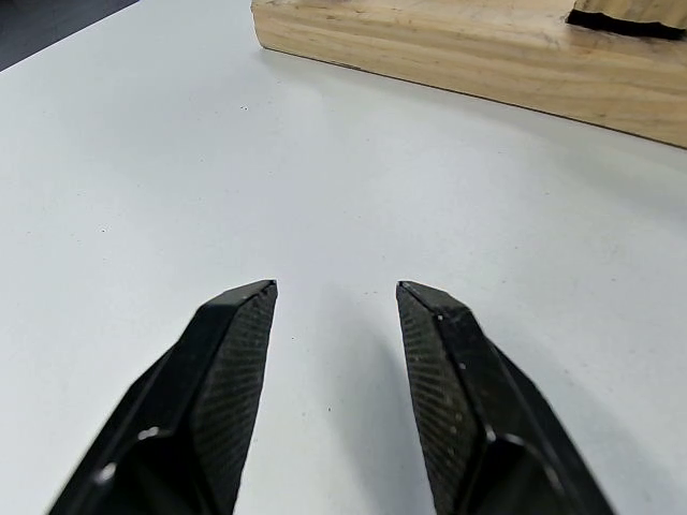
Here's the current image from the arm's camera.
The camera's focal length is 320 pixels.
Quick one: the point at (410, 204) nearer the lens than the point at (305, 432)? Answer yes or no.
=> no
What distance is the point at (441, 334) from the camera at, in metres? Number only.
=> 0.065
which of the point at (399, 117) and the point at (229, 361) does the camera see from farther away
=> point at (399, 117)
